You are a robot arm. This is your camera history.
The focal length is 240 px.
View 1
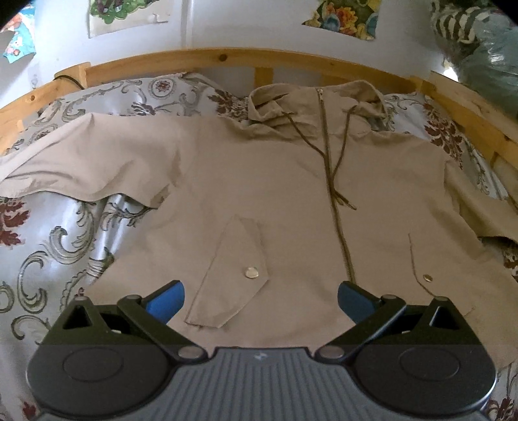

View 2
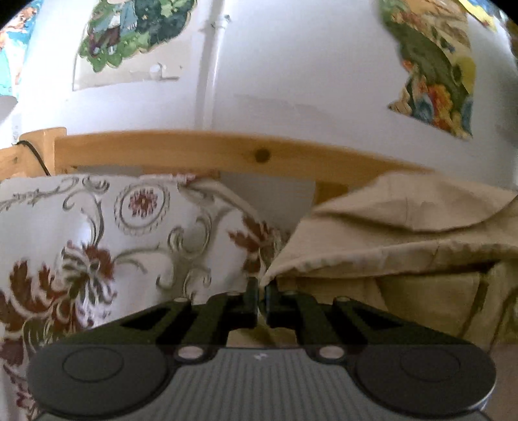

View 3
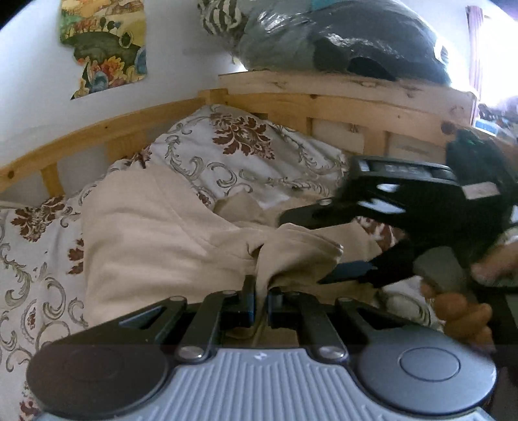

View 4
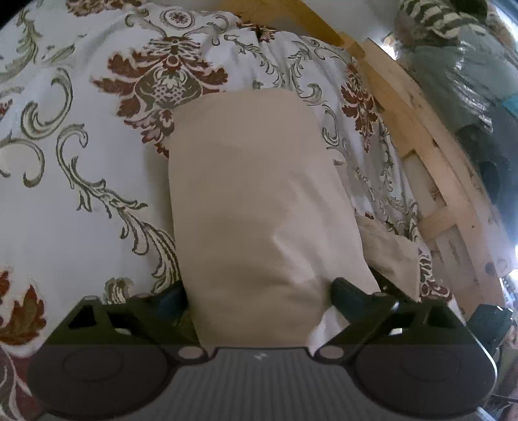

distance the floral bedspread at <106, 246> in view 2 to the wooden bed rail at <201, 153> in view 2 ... 0.18 meters.
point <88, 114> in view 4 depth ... 0.15 meters.
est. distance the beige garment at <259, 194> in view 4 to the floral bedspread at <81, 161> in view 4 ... 0.14 meters.
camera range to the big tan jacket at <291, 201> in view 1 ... 0.36 meters.
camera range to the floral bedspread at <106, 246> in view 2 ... 0.21 meters.
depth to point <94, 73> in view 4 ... 0.16 meters.
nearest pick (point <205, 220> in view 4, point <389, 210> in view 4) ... Point <205, 220> in view 4.
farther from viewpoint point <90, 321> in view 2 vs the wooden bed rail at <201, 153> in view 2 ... The wooden bed rail at <201, 153> in view 2.
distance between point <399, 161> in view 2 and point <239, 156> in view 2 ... 0.25 meters.
